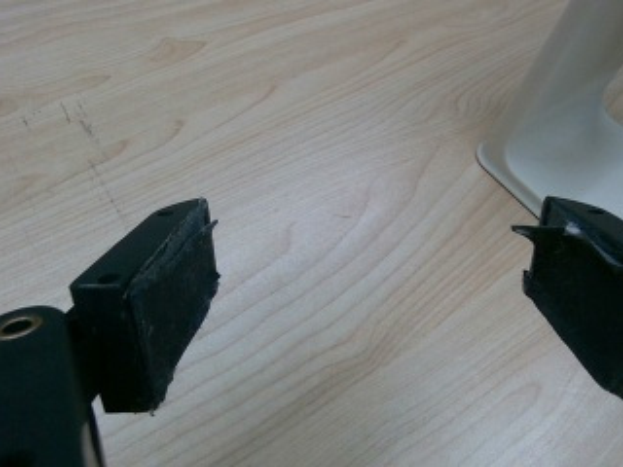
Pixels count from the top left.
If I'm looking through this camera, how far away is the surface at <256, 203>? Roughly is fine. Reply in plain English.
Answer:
Somewhere near 231mm.
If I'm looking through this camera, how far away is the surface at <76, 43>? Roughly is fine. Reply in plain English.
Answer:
Somewhere near 289mm.
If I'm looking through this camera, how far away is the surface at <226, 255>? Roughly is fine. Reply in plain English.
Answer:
Somewhere near 214mm.
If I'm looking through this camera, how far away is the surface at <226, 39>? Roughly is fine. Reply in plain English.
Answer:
Somewhere near 302mm.
